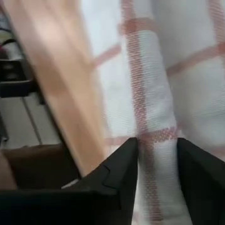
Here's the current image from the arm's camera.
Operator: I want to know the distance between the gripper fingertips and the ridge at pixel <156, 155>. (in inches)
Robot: 0.3 inches.
